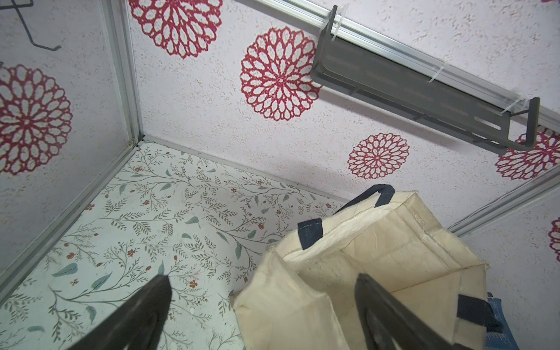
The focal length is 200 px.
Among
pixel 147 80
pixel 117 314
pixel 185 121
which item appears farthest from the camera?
pixel 185 121

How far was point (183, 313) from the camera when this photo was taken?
355mm

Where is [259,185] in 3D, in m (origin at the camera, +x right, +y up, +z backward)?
(-0.022, -0.036, -0.610)

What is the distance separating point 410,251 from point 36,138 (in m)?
0.690

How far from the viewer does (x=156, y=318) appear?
8.4cm

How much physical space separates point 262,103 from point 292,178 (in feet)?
0.884

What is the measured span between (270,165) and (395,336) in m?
0.602

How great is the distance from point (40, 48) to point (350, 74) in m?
0.513

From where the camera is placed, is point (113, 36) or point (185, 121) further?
point (185, 121)

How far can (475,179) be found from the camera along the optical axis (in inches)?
23.78

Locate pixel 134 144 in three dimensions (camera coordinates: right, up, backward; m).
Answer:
(-0.405, 0.084, -0.605)

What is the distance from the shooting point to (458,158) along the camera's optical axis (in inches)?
22.14

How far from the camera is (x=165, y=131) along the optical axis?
2.025 feet

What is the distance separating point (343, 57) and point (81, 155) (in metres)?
0.600

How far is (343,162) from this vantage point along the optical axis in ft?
2.042

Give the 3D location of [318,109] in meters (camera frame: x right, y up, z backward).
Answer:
(0.140, 0.159, -0.521)

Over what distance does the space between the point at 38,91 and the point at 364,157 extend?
0.744 metres

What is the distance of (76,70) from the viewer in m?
0.383

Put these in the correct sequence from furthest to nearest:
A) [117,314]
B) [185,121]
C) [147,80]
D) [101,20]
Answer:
[185,121] > [147,80] > [101,20] > [117,314]

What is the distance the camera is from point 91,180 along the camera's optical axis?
503 millimetres

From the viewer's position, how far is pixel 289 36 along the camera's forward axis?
0.420m

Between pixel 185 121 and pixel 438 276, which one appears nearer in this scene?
pixel 438 276
